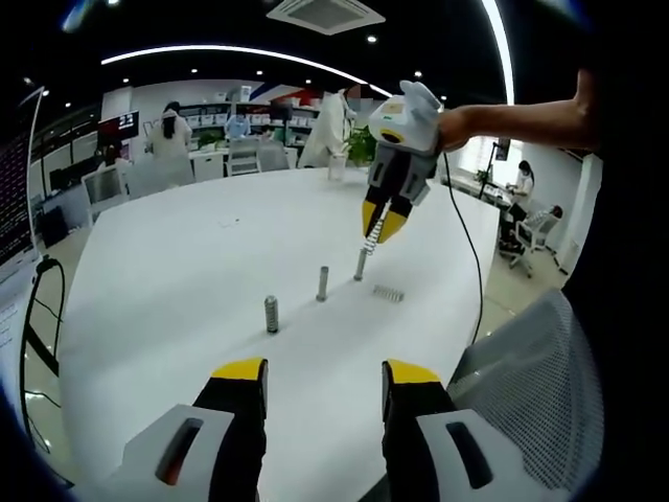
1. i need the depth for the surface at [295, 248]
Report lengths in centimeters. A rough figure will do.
about 47 cm
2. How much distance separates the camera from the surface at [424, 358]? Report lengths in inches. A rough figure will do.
about 10 in
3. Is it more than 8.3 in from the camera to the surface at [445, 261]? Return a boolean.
true
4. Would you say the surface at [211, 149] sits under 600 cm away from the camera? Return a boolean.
true
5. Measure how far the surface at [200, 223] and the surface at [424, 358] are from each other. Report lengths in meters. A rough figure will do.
about 0.60 m
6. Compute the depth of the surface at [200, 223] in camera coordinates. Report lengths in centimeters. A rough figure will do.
about 53 cm
